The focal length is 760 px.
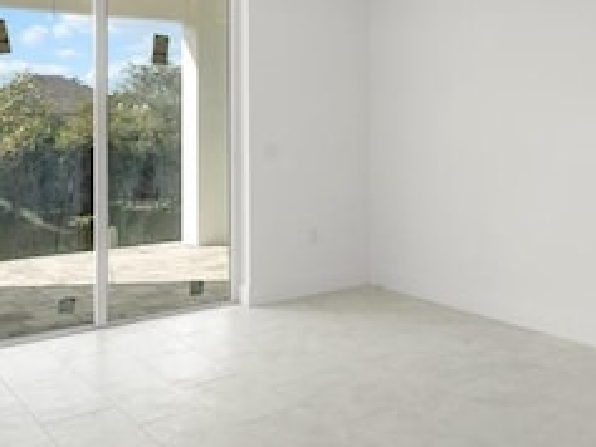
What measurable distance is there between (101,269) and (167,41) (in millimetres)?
1556

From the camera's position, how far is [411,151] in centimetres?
566

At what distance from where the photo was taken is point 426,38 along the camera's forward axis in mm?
5380

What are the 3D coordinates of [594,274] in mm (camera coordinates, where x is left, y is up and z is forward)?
(-1722, -315, 4275)

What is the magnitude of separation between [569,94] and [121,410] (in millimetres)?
2864

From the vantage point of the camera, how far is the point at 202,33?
5.59 metres

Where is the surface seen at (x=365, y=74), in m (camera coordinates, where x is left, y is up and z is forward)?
(-0.54, 1.19, 6.04)

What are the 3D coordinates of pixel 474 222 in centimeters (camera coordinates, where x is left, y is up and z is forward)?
(-120, 0, 514)

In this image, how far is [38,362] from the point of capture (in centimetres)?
472

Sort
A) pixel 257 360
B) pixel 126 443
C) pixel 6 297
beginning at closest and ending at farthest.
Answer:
pixel 126 443 → pixel 257 360 → pixel 6 297

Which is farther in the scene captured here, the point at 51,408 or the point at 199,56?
the point at 199,56

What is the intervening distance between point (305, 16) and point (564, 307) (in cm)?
283

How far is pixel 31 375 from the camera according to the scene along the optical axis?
4.52m

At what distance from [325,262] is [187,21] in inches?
80.3

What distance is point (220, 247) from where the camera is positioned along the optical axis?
586cm

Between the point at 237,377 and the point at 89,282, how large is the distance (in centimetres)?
156

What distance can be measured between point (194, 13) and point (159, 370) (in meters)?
2.49

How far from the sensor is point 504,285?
4.94 meters

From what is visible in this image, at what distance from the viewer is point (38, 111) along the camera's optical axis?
5077 mm

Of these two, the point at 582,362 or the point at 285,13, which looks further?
the point at 285,13

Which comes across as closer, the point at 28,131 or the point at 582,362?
the point at 582,362

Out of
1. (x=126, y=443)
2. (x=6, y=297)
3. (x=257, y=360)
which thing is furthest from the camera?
(x=6, y=297)

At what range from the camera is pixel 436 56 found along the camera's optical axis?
209 inches
